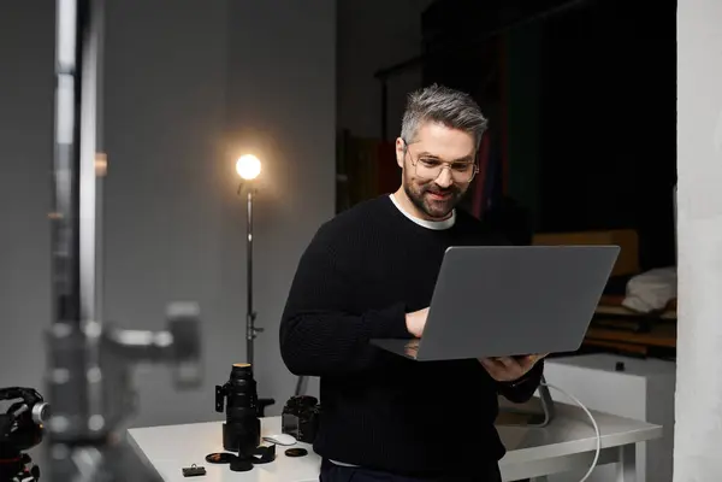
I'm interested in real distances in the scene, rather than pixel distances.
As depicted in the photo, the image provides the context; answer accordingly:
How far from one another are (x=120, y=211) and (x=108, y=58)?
71 centimetres

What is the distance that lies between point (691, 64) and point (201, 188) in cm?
264

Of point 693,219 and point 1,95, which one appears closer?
point 693,219

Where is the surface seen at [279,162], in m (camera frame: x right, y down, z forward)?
(-0.43, -0.42, 3.86)

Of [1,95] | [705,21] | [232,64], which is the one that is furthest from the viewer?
[232,64]

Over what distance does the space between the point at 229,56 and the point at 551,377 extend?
2.19 metres

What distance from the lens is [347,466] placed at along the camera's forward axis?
1.36 meters

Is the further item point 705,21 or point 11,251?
point 11,251

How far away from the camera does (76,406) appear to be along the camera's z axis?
333cm

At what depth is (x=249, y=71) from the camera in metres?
3.76

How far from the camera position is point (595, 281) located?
46.6 inches

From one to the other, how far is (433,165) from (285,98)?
267 centimetres

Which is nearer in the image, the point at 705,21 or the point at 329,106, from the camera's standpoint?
the point at 705,21

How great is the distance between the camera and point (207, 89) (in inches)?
143

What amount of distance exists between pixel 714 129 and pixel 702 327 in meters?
0.37

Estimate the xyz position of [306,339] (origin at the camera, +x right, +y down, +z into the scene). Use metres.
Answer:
(-0.10, 0.17, 1.28)

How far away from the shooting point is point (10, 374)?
3166 mm

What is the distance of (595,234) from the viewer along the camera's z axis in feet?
11.9

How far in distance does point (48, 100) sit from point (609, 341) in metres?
2.74

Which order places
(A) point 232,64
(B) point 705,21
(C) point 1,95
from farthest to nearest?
(A) point 232,64 > (C) point 1,95 > (B) point 705,21

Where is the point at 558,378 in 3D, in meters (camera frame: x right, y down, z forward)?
(0.80, 0.55, 2.94)

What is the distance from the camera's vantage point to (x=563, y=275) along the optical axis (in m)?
1.14

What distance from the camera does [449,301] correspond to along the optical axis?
1058mm
